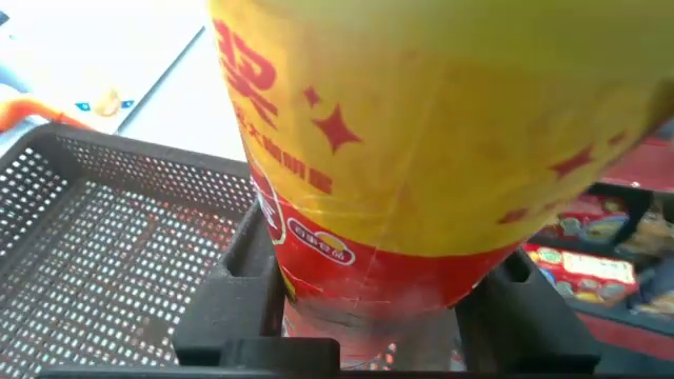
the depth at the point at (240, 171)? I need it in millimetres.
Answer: 364mm.
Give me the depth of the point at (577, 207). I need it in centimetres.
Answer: 59.9cm.
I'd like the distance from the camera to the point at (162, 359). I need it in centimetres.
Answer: 34.4cm.
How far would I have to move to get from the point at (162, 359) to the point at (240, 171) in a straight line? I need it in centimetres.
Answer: 20.6cm.
